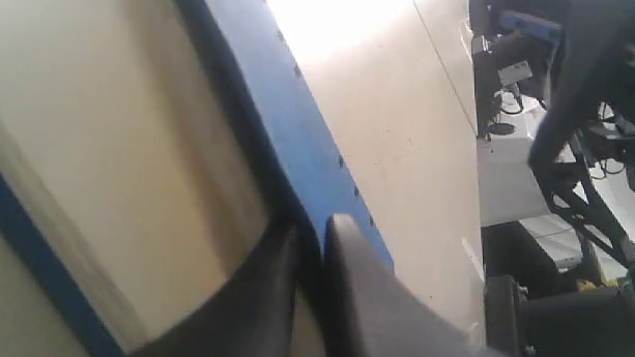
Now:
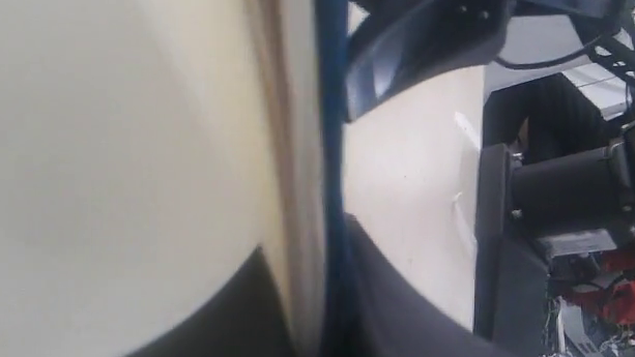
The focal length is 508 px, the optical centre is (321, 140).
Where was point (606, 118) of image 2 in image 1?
[560, 270]
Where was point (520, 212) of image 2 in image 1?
[533, 349]
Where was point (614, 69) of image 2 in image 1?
[572, 221]
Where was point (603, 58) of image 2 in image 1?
[562, 210]
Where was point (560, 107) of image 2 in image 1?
[519, 254]
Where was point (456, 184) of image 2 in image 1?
[469, 313]
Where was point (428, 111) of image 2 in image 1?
[442, 232]
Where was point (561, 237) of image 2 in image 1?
out of view
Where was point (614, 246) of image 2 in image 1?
out of view
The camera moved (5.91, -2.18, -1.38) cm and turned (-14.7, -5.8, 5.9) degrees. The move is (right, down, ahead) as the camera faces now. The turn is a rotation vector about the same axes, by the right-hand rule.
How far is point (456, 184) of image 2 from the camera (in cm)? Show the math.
Same point in image 1: (469, 313)
Lens distortion: small
Corrected for the turn = (469, 313) rotated by (14.7, 5.8, -5.9) degrees = (528, 162)
Parallax in x = 528 - 456 = 72 px
Pixels from centre = 528 - 321 = 207 px
Depth = (focal length * move right - pixels from centre * move ahead) / parallax = (508 * 5.91 - 207 * (-1.38)) / 72 = (3002.28 - (-285.66)) / 72 = 3287.94 / 72 = 45.7 cm
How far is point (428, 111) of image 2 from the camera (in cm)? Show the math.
Same point in image 1: (442, 232)
Lens distortion: small
Corrected for the turn = (442, 232) rotated by (14.7, 5.8, -5.9) degrees = (499, 86)
Parallax in x = 499 - 428 = 71 px
Pixels from centre = 499 - 321 = 178 px
Depth = (focal length * move right - pixels from centre * move ahead) / parallax = (508 * 5.91 - 178 * (-1.38)) / 71 = (3002.28 - (-245.64)) / 71 = 3247.92 / 71 = 45.7 cm
